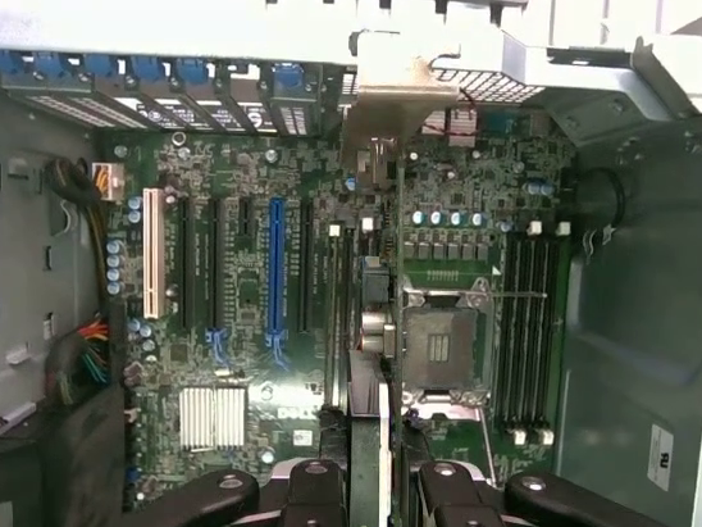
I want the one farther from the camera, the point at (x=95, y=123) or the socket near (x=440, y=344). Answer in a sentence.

That's the socket near (x=440, y=344).

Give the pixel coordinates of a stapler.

I can't see the stapler here.

